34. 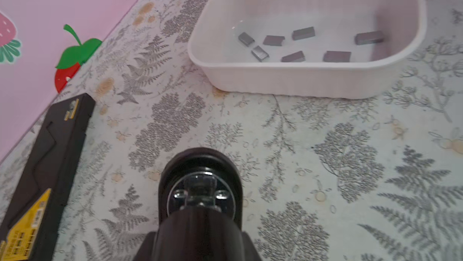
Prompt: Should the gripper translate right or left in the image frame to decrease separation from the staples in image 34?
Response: Right.

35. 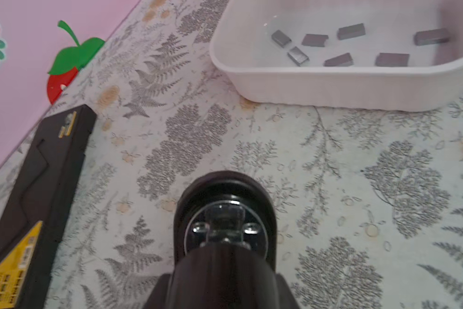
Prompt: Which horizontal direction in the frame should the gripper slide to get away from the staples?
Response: Left.

